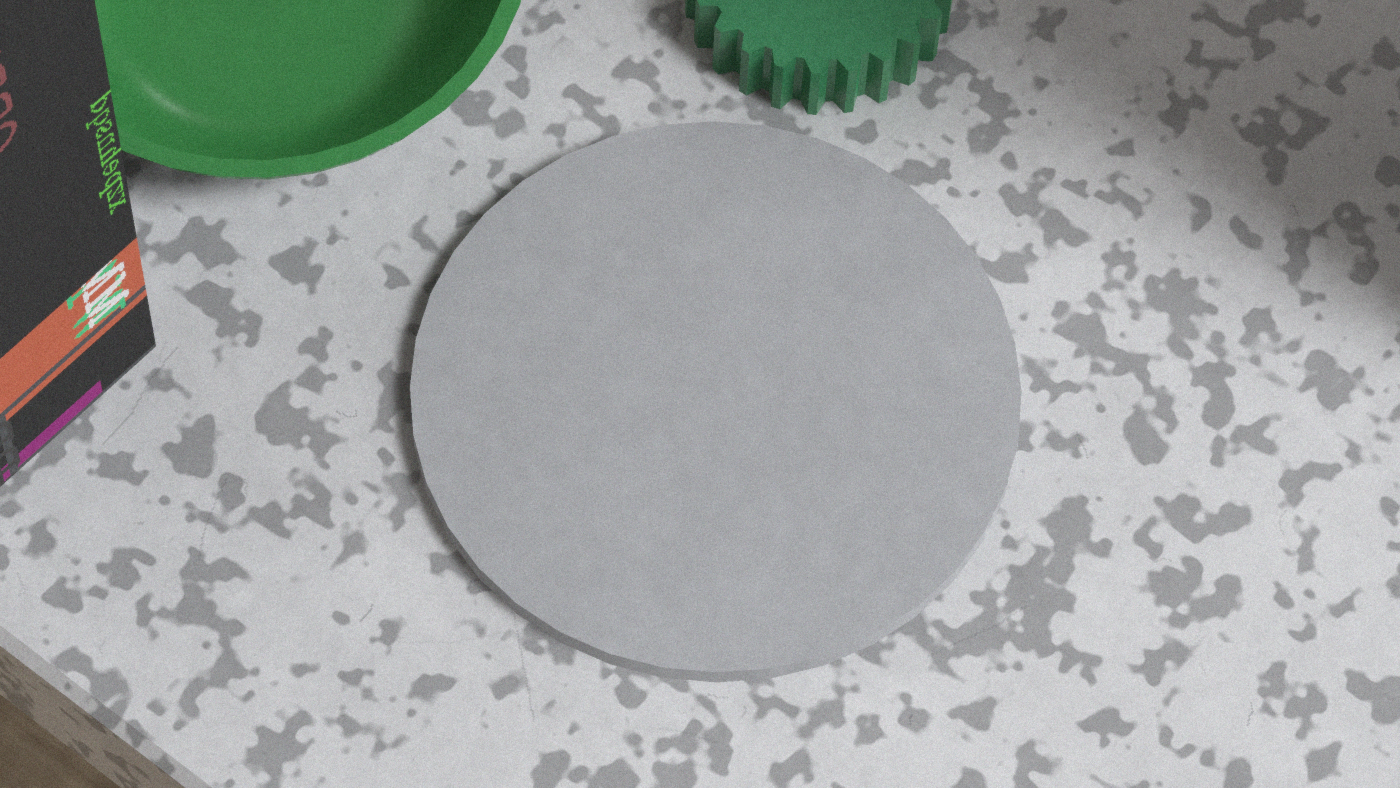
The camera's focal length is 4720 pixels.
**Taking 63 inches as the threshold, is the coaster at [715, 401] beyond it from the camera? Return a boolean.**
False

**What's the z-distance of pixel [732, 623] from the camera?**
I'd say 27.8 inches.

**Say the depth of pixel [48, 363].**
Approximately 27.6 inches.

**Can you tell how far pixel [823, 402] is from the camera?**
28.4 inches from the camera.

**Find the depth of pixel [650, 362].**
28.5 inches, roughly.

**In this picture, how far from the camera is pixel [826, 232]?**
That's 29.0 inches.

